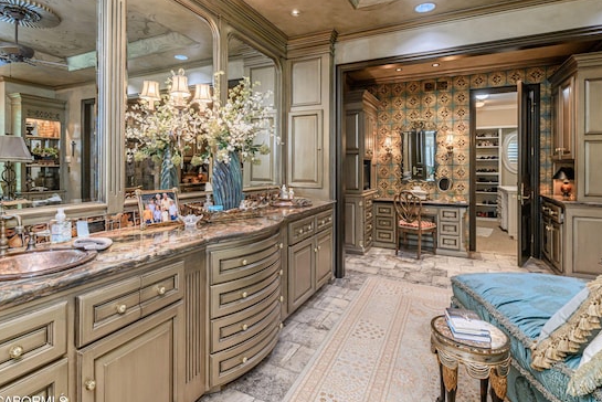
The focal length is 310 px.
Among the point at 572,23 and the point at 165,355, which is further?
the point at 572,23

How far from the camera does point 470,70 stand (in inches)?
200

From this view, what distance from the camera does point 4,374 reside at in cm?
100

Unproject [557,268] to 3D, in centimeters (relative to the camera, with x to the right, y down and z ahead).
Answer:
(345, 91, 429)

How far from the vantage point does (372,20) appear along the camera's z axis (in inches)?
134

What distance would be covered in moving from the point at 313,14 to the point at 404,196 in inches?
123

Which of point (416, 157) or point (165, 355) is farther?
point (416, 157)

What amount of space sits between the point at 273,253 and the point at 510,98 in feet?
23.7

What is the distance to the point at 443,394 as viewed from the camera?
189 cm

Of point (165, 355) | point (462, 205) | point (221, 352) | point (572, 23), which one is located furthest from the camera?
point (462, 205)

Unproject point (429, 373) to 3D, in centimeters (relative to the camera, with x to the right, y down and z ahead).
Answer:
(87, 117, 219)

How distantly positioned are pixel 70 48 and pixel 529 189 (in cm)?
555

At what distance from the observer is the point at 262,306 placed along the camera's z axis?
2181 millimetres

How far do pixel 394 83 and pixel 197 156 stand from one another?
15.0 ft

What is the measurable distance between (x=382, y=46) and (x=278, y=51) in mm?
1252

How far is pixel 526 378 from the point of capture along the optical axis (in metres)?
1.70

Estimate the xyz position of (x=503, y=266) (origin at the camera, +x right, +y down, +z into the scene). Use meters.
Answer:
(2.93, 0.94, 4.60)

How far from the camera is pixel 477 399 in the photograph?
77.4 inches

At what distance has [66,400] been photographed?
117 centimetres

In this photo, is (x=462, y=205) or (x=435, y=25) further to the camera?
(x=462, y=205)

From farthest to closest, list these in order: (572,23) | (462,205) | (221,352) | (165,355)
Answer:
(462,205), (572,23), (221,352), (165,355)

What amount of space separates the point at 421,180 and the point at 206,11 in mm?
4507

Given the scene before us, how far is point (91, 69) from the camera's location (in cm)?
184
